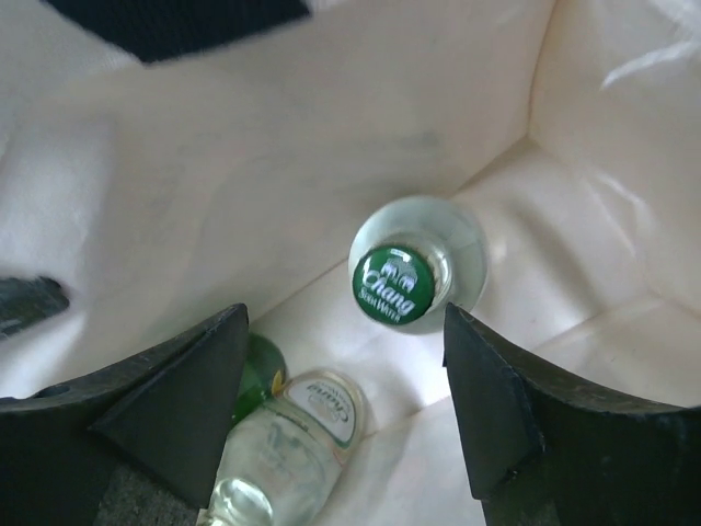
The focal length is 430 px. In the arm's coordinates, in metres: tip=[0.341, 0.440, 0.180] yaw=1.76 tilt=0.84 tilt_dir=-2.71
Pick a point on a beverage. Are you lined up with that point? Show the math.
Beverage: at (391, 285)
Spot straight below the gripper: (413, 271)
Error right in the image ~ 0.019 m, after correcting for the viewing angle (in raw pixels, the point is left of the landing spot)
Error up in the image ~ 0.012 m, after correcting for the viewing angle (in raw pixels, the point is below the landing spot)
Image right, in the arm's axes = (cos(yaw), sin(yaw)) = (cos(1.76), sin(1.76)) = (-0.188, 0.982)
Image up, in the arm's axes = (-sin(yaw), cos(yaw)) = (-0.982, -0.188)
Move = error right * image right + error up * image up = 0.019 * (-0.188, 0.982) + 0.012 * (-0.982, -0.188) = (-0.015, 0.016) m
Goal = tip + move = (0.341, 0.440) + (-0.015, 0.016) = (0.326, 0.456) m
Distance to move = sqrt((-0.015)**2 + 0.016**2) = 0.022 m
Lined up (within 0.02 m)? 0.022 >= 0.02, so no
